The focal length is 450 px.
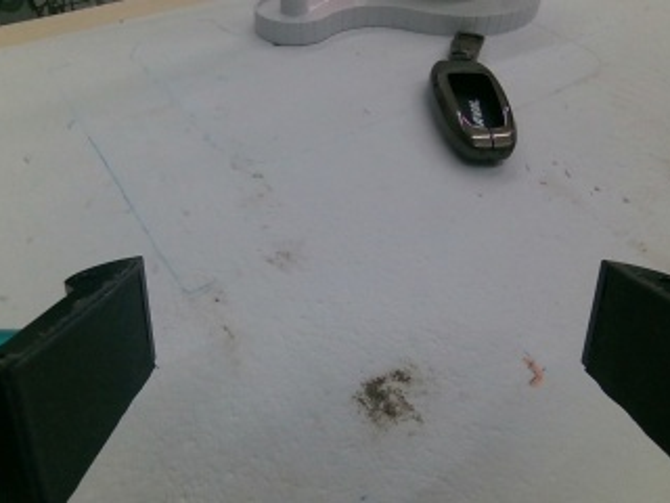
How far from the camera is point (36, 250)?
0.19 m

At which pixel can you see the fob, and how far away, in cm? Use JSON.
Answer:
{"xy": [474, 107], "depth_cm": 25.5}

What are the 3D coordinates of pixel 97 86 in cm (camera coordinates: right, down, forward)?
(-15.0, -10.3, 27.8)

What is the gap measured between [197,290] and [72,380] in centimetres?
11.4

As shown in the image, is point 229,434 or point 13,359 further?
point 229,434

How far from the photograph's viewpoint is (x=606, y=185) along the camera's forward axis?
0.24 meters

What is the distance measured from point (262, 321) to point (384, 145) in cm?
12.9

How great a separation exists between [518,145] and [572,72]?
0.11 m

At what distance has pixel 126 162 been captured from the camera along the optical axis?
0.23 meters

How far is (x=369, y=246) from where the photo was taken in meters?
0.20

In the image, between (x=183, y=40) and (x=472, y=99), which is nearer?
(x=472, y=99)

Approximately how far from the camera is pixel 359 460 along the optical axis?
14.0 cm

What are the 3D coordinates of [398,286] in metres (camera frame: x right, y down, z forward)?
(0.026, 0.014, 0.187)

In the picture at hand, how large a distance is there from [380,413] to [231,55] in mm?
267

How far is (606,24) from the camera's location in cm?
38.8

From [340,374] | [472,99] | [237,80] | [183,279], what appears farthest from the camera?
[237,80]

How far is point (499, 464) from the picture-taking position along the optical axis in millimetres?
142

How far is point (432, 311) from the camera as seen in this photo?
0.18 metres
